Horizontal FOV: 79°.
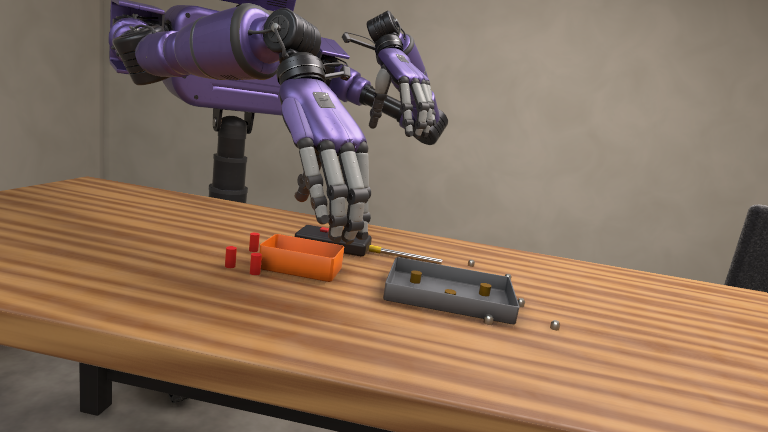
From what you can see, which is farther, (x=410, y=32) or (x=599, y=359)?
(x=410, y=32)

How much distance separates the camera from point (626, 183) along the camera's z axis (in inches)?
146.18

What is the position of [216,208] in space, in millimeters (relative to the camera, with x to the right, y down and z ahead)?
(-467, -21, 1313)

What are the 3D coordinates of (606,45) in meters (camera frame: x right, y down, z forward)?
(1.668, -1.278, 3.529)

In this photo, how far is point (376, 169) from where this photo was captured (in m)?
3.982

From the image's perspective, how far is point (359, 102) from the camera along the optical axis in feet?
6.326

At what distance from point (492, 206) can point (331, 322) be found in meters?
3.319

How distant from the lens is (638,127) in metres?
3.615

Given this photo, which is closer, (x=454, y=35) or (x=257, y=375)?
(x=257, y=375)

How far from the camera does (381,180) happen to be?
13.110ft

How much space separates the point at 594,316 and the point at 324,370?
1.895 ft

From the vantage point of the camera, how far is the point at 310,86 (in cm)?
84.8

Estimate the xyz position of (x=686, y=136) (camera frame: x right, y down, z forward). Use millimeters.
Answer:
(2299, -604, 3579)

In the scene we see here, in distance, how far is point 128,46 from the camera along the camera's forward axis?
1070mm

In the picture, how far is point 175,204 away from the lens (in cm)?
129.5

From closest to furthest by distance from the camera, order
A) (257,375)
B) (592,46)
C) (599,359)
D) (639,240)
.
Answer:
(257,375), (599,359), (592,46), (639,240)

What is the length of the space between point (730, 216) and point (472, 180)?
1.993 m

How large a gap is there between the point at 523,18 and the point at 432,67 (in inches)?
30.07

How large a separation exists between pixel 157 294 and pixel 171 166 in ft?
12.693

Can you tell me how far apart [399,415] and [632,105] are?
12.138 ft

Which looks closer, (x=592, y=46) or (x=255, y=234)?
(x=255, y=234)

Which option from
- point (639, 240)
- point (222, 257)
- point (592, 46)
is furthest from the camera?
point (639, 240)

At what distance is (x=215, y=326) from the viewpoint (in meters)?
0.683
